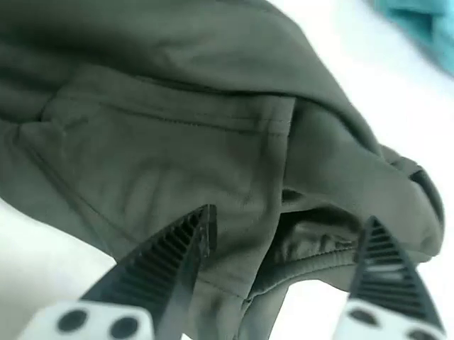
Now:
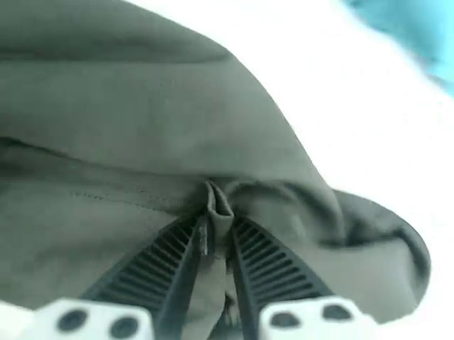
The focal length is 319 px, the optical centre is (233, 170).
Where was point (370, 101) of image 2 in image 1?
[393, 74]
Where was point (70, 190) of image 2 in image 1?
[164, 115]
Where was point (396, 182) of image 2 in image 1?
[412, 142]
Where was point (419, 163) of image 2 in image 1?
[428, 128]
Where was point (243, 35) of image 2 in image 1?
[308, 15]
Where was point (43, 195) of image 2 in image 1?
[140, 117]
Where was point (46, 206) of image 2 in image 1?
[141, 127]
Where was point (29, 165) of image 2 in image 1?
[134, 90]
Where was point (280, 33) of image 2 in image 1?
[333, 17]
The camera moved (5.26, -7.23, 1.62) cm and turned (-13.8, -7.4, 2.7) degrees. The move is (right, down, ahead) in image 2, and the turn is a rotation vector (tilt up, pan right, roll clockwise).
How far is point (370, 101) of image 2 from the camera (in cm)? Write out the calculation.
Match in image 1: (393, 74)
Lens distortion: small
Without the rotation = (393, 74) rotated by (13.8, 7.4, -2.7) degrees = (465, -42)
Parallax in y = -42 − 101 = -143 px
Pixels from centre = -42 − 170 = -212 px
Depth = (focal length × move down − pixels from centre × move ahead) ÷ parallax = (319 × (-7.23) − (-212) × 1.62) ÷ (-143) = (-2306.37 − (-343.44)) ÷ (-143) = -1962.93 ÷ (-143) = 13.7 cm
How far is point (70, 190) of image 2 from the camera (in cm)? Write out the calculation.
Match in image 1: (164, 115)
Lens distortion: small
Without the rotation = (164, 115) rotated by (13.8, 7.4, -2.7) degrees = (198, 35)
Parallax in y = 35 − 190 = -155 px
Pixels from centre = 35 − 170 = -135 px
Depth = (focal length × move down − pixels from centre × move ahead) ÷ parallax = (319 × (-7.23) − (-135) × 1.62) ÷ (-155) = (-2306.37 − (-218.7)) ÷ (-155) = -2087.67 ÷ (-155) = 13.5 cm
